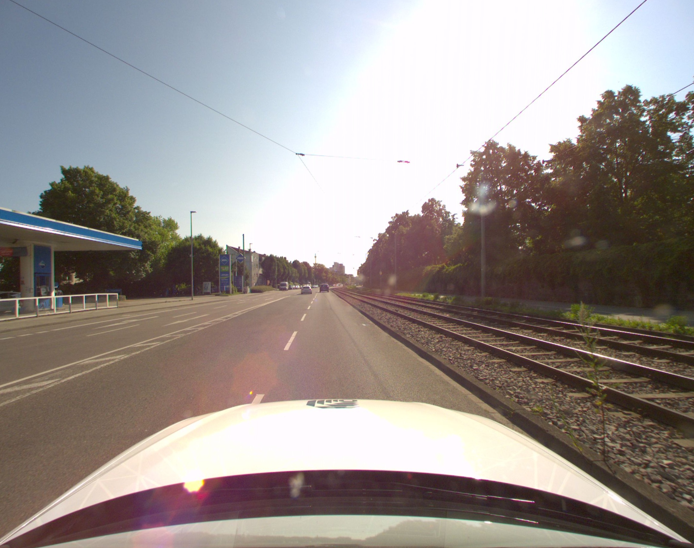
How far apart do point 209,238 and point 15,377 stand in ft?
189

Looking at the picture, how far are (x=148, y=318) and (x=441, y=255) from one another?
49.3 meters

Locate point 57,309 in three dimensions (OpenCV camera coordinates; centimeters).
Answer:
(-2074, 251, 2087)

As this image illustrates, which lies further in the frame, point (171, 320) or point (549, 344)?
point (171, 320)

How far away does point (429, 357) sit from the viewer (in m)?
6.35

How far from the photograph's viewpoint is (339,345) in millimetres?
7664

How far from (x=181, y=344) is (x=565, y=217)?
30.2m

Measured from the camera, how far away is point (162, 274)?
5538cm

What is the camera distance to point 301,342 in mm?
8307

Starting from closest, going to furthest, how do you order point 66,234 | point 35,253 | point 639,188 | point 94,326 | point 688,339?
point 688,339 < point 94,326 < point 66,234 < point 35,253 < point 639,188

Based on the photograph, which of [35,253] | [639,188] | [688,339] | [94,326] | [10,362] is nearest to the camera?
[10,362]

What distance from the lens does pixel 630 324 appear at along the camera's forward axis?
9.89 m

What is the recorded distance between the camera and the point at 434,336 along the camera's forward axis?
8869mm

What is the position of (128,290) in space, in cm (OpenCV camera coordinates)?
(-3896, 289, 5267)

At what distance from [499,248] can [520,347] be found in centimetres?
2197

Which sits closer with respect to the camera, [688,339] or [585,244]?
[688,339]

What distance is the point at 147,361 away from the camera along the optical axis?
6.02m

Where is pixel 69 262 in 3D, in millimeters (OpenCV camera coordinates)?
(-35490, -1425, 37389)

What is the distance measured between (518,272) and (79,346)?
82.0 ft

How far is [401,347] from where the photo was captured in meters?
7.52

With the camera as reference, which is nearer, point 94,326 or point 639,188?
point 94,326

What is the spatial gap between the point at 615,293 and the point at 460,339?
509 inches

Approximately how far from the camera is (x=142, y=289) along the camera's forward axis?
176 feet
